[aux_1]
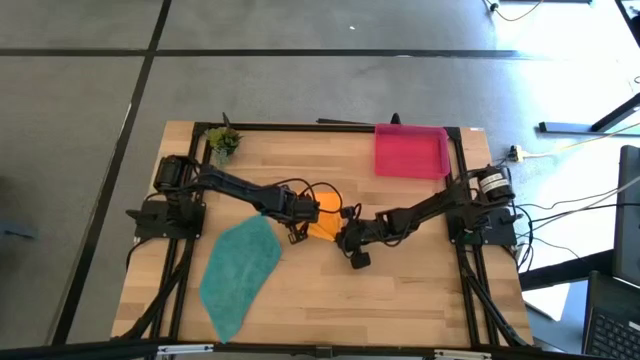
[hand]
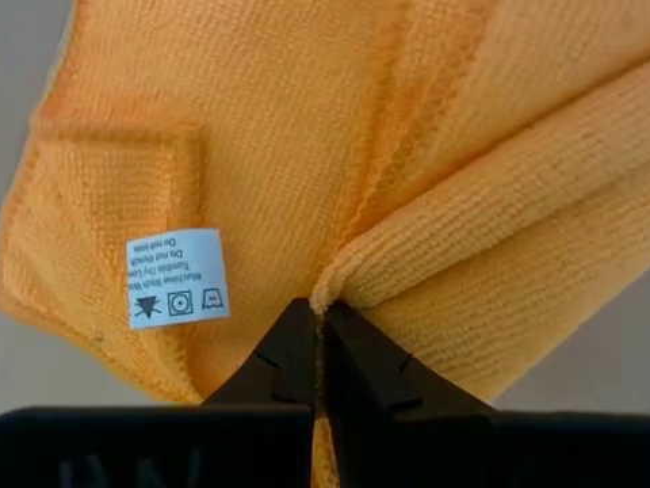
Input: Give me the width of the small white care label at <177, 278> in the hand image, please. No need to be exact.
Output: 25 millimetres.
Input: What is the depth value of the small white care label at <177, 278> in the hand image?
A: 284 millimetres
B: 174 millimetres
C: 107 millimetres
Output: C
